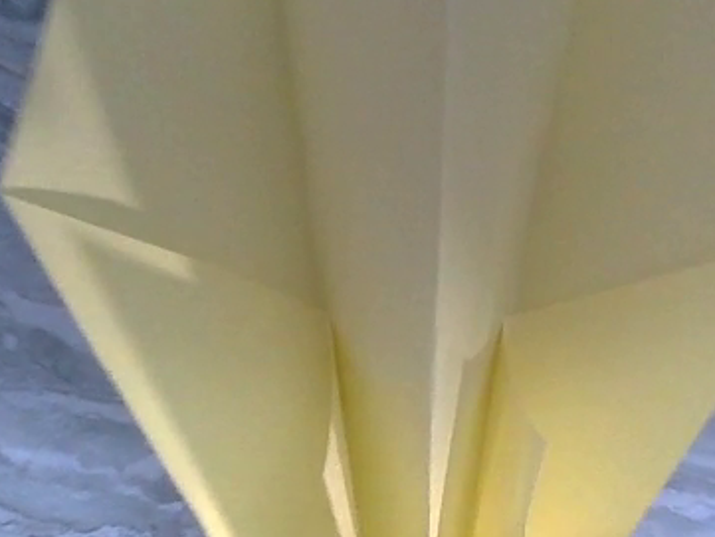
what is distance between the surface at (56, 104) and the paper plane at (430, 197)
Tell me briefly.
=> 50 millimetres or so.
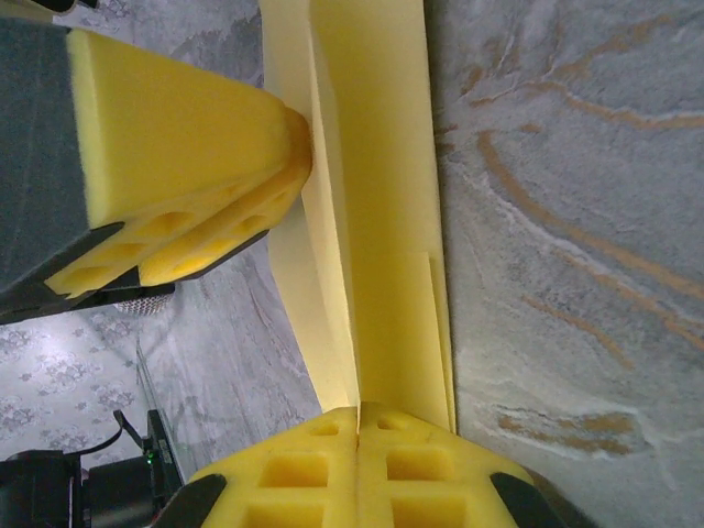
what is distance between the surface at (52, 86) and the layers at (380, 219)
Tell me briefly.
=> 65 millimetres or so.
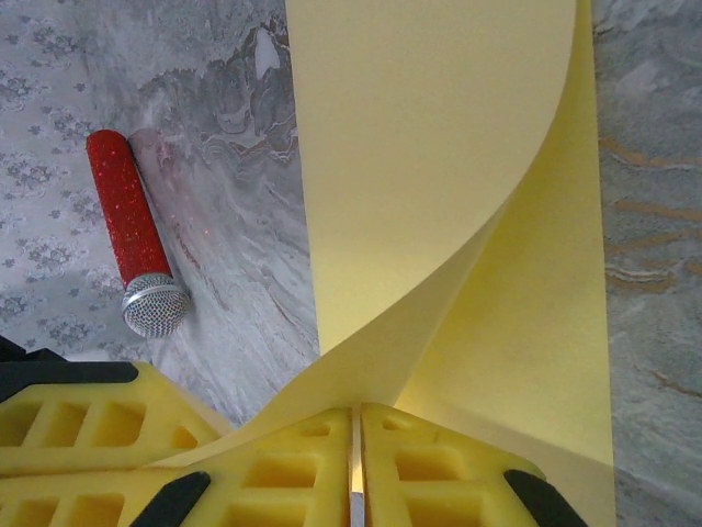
what is distance between the surface at (178, 94) and the sheet at (439, 166)
Tell me briefly.
=> 232 millimetres or so.
